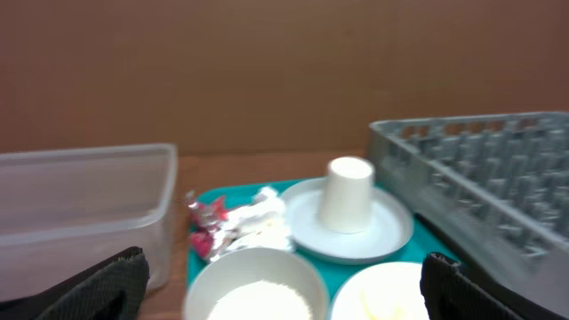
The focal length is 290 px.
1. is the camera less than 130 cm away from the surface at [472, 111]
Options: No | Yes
Yes
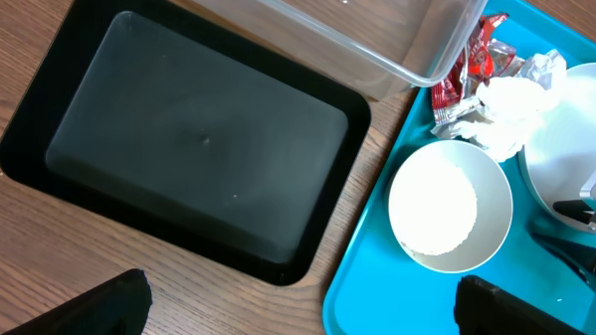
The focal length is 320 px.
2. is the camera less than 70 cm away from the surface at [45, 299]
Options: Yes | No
Yes
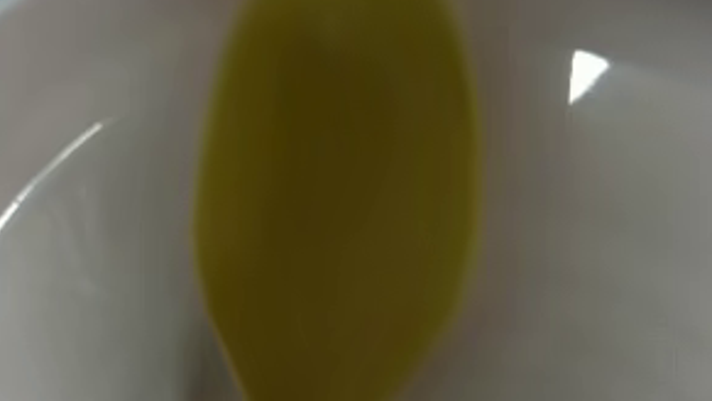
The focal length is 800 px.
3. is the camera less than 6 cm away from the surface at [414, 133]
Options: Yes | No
No
